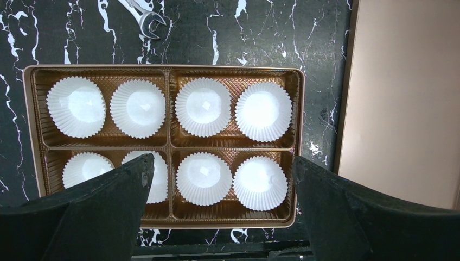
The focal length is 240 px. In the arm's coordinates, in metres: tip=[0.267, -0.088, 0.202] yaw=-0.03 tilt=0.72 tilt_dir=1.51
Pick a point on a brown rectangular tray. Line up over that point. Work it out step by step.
Brown rectangular tray: at (169, 108)
Going straight down, the gripper lands at: (220, 128)
Offset right in the picture ≈ -0.063 m
Offset up in the picture ≈ 0.025 m
Picture right, in the arm's axes = (cos(yaw), sin(yaw)) = (cos(-0.03), sin(-0.03)) = (1.000, -0.030)
Picture up, in the arm's axes = (-sin(yaw), cos(yaw)) = (0.030, 1.000)
Move = offset right × picture right + offset up × picture up = -0.063 × (1.000, -0.030) + 0.025 × (0.030, 1.000) = (-0.062, 0.027) m
Target = tip + move = (0.267, -0.088) + (-0.062, 0.027) = (0.205, -0.061) m
Distance to move = √((-0.062)² + 0.027²) = 0.068 m
Already lined up (within 0.02 m)? 0.068 ≥ 0.02, so no
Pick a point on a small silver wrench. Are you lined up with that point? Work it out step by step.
Small silver wrench: at (148, 19)
Going straight down, the gripper lands at: (220, 128)
Offset right in the picture ≈ -0.094 m
Offset up in the picture ≈ 0.139 m
Picture right, in the arm's axes = (cos(yaw), sin(yaw)) = (cos(-0.03), sin(-0.03)) = (1.000, -0.030)
Picture up, in the arm's axes = (-sin(yaw), cos(yaw)) = (0.030, 1.000)
Move = offset right × picture right + offset up × picture up = -0.094 × (1.000, -0.030) + 0.139 × (0.030, 1.000) = (-0.090, 0.142) m
Target = tip + move = (0.267, -0.088) + (-0.090, 0.142) = (0.177, 0.054) m
Distance to move = √((-0.090)² + 0.142²) = 0.168 m
Lined up (within 0.02 m)? 0.168 ≥ 0.02, so no
